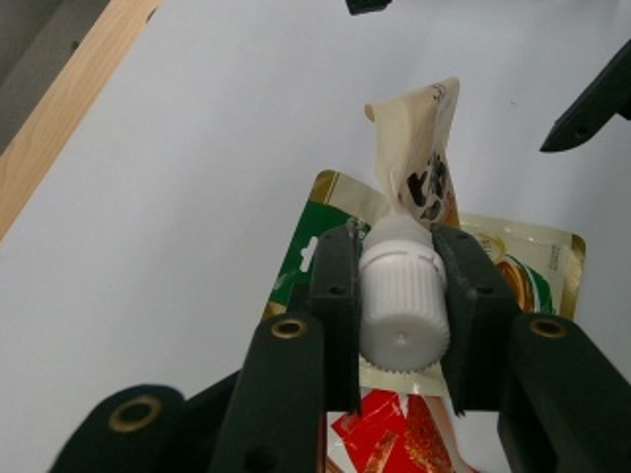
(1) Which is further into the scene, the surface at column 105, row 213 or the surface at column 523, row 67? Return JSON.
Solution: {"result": "surface at column 105, row 213"}
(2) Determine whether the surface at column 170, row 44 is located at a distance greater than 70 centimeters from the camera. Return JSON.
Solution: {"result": false}
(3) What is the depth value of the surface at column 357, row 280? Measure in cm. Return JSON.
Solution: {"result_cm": 9}
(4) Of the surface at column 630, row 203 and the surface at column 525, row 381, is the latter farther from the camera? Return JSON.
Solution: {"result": false}
